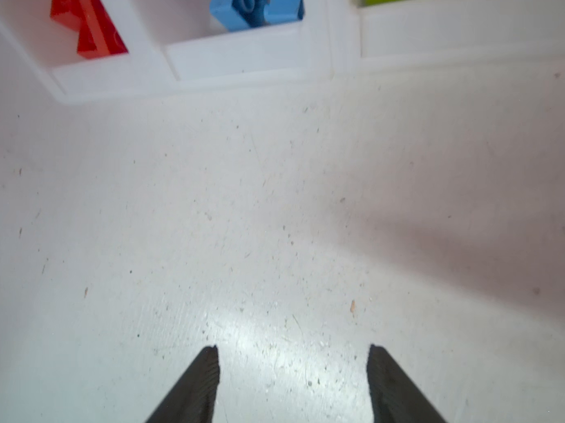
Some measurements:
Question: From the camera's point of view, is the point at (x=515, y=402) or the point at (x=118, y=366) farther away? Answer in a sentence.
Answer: It's the point at (x=118, y=366).

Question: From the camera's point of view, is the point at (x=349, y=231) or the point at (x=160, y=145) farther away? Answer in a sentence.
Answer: It's the point at (x=160, y=145).

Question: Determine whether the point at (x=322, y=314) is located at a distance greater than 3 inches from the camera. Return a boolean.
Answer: True

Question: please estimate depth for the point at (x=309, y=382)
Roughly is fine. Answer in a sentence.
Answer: It's roughly 7 inches from the lens.

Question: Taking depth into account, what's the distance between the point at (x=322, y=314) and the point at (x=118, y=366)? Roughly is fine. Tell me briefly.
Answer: About 7 inches, straight-line.

